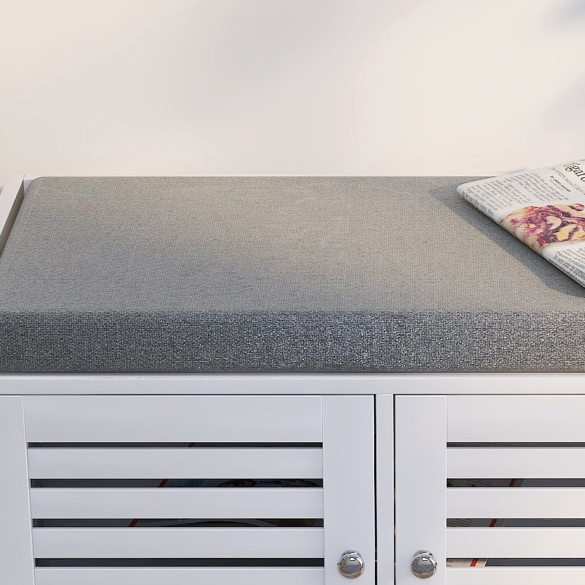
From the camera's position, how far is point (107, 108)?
1915 mm

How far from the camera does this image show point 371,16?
1848 mm

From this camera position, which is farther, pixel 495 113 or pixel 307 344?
pixel 495 113

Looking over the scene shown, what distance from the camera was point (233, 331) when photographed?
1517 millimetres

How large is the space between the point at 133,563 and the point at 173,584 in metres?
0.05

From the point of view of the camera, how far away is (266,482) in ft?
5.27

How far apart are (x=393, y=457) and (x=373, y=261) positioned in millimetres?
210

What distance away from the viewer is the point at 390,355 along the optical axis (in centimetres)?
151

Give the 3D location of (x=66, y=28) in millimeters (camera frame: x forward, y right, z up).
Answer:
(1882, -281, 329)

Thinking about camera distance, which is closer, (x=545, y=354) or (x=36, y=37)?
(x=545, y=354)

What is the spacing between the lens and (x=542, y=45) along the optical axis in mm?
1845

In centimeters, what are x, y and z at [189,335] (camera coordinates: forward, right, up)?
(152, -10, -4)

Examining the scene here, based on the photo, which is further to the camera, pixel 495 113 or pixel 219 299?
pixel 495 113

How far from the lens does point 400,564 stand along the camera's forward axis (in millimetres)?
1599

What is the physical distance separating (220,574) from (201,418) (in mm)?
177

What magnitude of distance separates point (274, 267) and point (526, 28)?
49cm

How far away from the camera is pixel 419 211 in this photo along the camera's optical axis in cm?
174

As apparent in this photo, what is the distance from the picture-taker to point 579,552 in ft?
5.17

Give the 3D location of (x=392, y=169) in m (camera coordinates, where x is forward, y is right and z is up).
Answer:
(1.92, 0.13, 0.16)

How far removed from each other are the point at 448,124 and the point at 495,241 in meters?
0.29

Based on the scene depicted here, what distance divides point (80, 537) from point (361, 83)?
660mm
